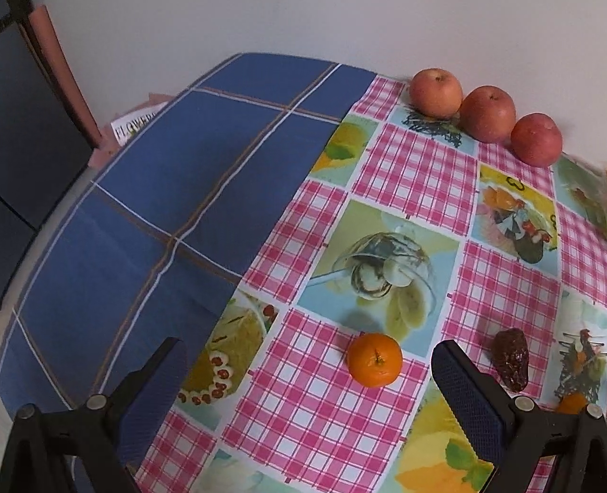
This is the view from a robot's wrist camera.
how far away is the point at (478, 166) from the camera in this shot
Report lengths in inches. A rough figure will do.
11
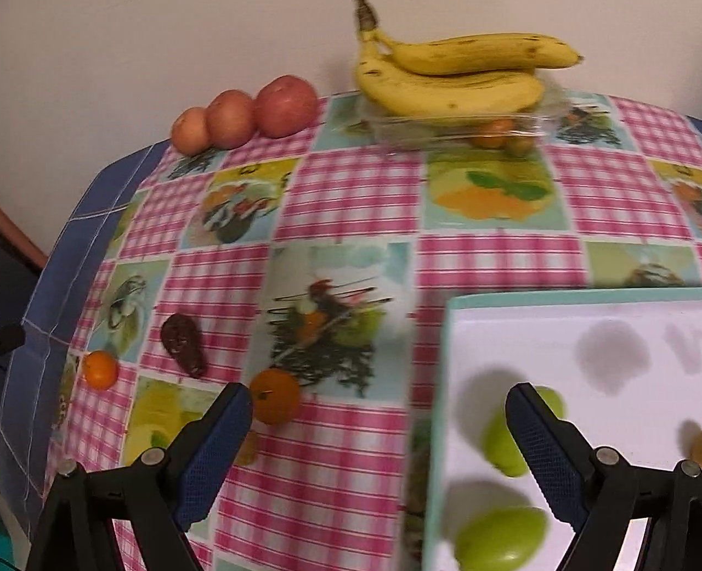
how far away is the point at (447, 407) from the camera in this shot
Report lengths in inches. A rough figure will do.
7
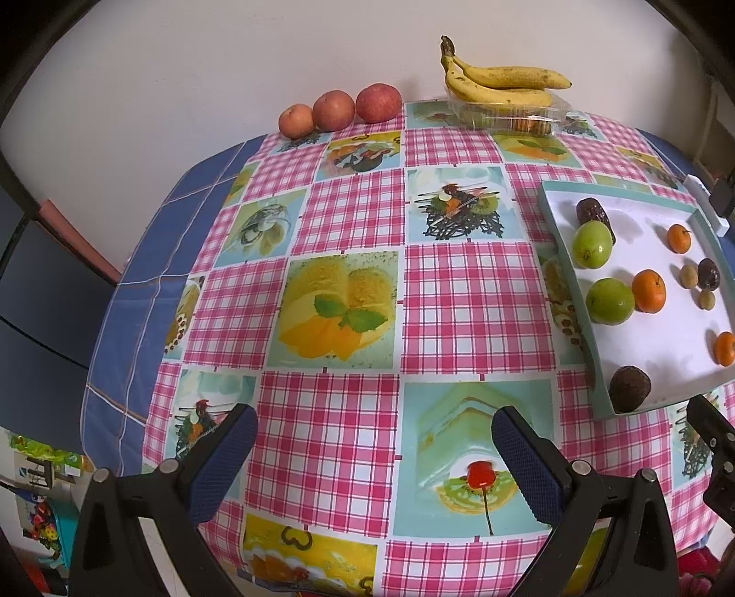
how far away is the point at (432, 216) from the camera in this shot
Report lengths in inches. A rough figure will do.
11
